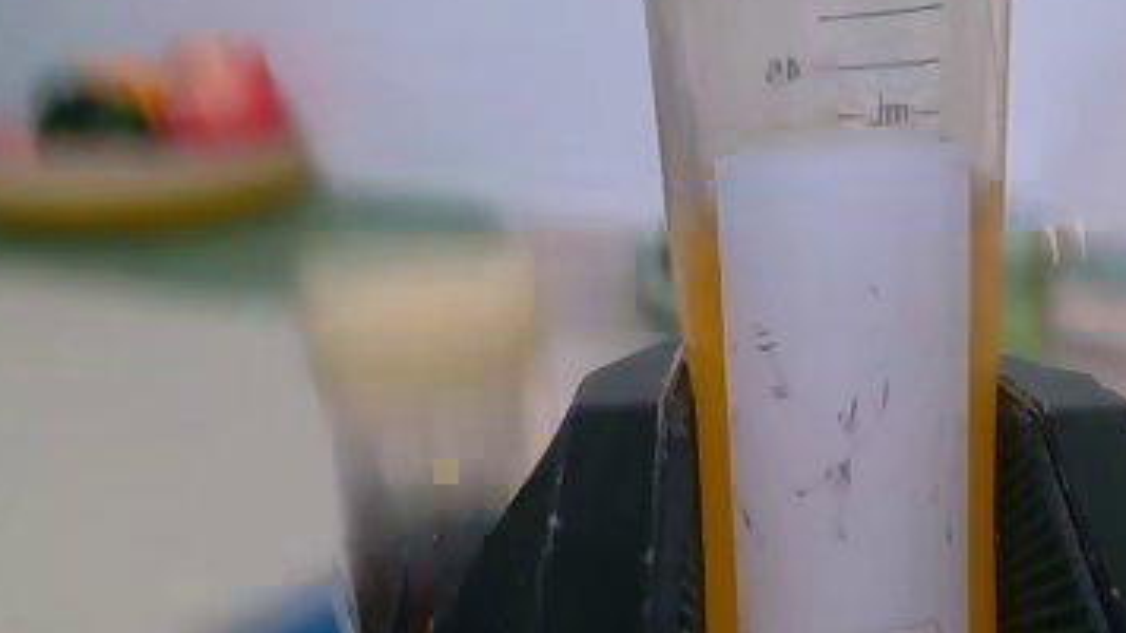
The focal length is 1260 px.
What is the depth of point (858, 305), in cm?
8.4
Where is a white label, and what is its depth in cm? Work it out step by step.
Position in the image: (839, 232)
Edge pixels: (735, 517), (966, 517)
Span in the image = 966 - 735 = 231 px
True span ~ 1.6 cm
Depth = focal length * true span / span in the image = 1260 * 1.6 / 231 = 8.7 cm
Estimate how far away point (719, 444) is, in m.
0.09
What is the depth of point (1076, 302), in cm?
53.4
